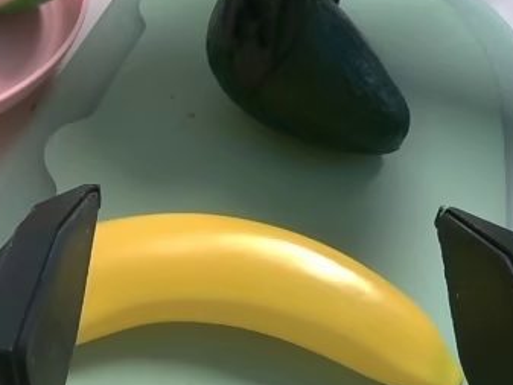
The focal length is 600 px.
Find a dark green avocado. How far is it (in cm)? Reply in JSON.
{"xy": [326, 93], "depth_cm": 23.7}
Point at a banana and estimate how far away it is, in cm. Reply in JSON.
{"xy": [200, 268], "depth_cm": 18.9}
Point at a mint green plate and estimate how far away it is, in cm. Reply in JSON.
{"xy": [136, 119], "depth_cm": 25.9}
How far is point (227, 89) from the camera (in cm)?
24.8
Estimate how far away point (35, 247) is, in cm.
9.6
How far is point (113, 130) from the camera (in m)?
0.253
